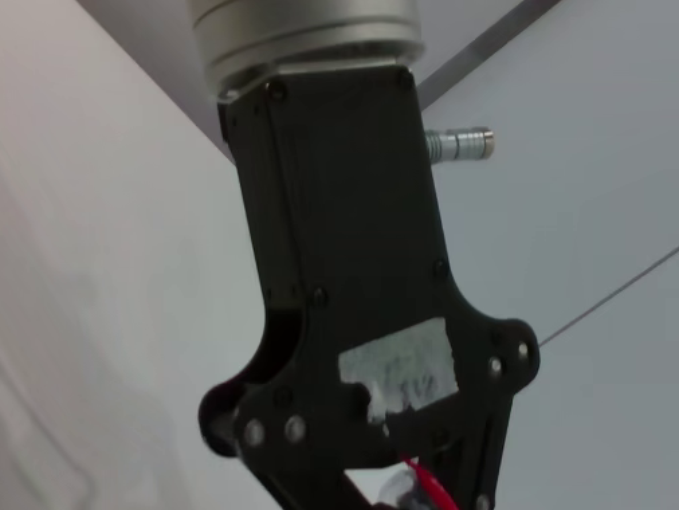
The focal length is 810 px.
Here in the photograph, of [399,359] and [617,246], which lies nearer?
[399,359]

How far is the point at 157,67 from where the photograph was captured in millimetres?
676

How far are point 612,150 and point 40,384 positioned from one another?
0.480m

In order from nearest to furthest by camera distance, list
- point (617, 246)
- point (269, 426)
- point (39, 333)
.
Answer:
point (269, 426), point (39, 333), point (617, 246)

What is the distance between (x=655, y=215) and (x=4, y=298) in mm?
436

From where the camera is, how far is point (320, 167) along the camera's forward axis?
6.73 inches

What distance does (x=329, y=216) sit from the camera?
17.1cm

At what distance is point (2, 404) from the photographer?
0.254 m

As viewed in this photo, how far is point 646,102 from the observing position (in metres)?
0.633

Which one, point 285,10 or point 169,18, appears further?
point 169,18

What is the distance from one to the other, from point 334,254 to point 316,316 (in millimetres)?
14

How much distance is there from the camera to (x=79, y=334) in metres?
0.310

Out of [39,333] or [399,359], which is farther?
[39,333]

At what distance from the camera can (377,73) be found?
17.7cm

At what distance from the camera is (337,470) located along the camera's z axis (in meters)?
0.171

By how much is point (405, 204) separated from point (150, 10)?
521mm

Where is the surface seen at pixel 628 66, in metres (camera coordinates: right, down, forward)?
(0.235, -0.153, 0.669)

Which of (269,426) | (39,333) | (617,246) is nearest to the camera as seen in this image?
(269,426)

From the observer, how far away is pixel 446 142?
202mm

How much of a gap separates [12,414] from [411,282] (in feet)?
0.481

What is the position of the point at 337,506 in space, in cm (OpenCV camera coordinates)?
(0.0, 5.4, 17.3)

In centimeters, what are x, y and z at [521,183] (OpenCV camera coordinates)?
(14.7, -5.8, 66.1)
